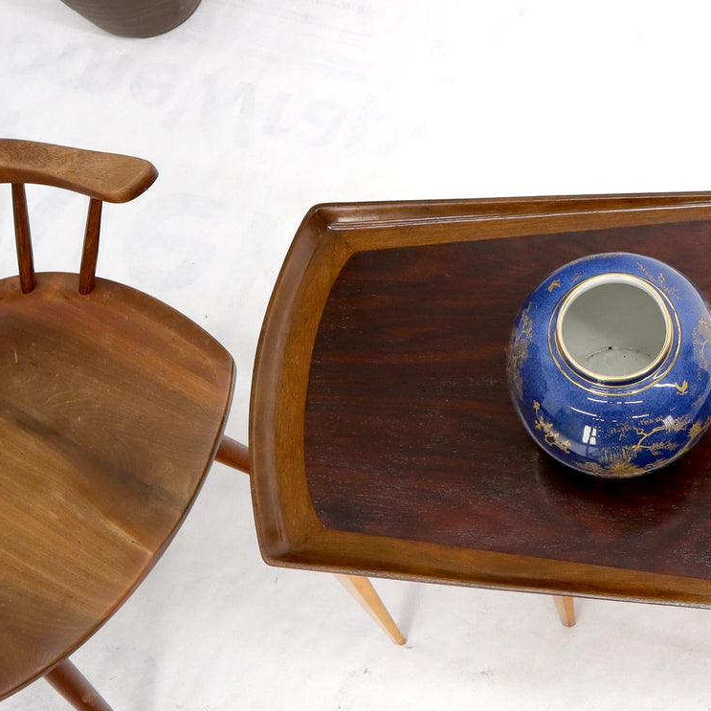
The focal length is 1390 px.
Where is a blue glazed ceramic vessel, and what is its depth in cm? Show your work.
Pixel: (616, 366)
Edges: (614, 477), (616, 252)
Size in pixels = √((616 - 614)² + (477 - 252)²) = 225 px
Actual size ≈ 19.0 cm
Depth = focal length × actual size / size in pixels = 1390 × 19.0 / 225 = 117.4 cm
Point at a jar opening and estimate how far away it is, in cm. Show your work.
Pixel: (614, 328)
Edges: (554, 326), (674, 329)
Size in pixels = √((674 - 554)² + (329 - 326)²) = 120 px
Actual size ≈ 10.4 cm
Depth = focal length × actual size / size in pixels = 1390 × 10.4 / 120 = 120.5 cm
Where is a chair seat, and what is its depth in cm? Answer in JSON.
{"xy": [13, 477], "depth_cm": 145.5}
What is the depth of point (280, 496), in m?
1.330
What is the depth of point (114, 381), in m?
1.480
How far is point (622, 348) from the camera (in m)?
1.226
